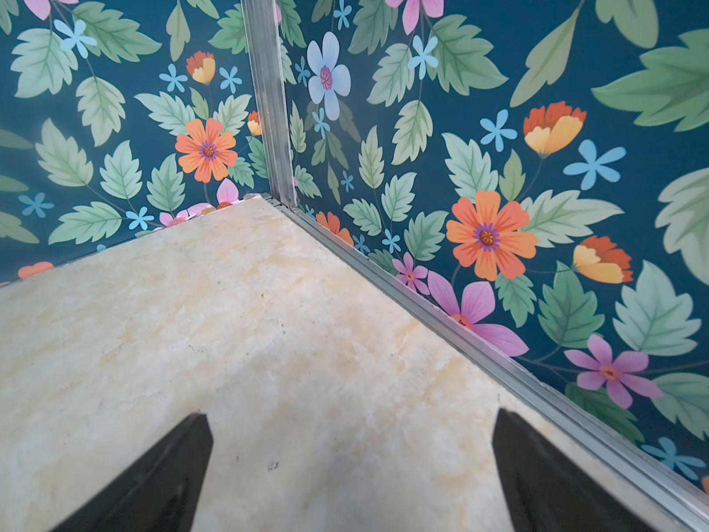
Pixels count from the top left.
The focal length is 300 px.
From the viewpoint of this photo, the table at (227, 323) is 293 millimetres away.
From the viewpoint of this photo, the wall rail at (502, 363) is 287 millimetres away.
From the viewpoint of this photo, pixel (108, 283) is 327 millimetres away.
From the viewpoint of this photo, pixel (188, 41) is 361 millimetres away.
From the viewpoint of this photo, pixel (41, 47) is 284 millimetres away.
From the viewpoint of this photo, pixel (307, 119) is 430 millimetres away.
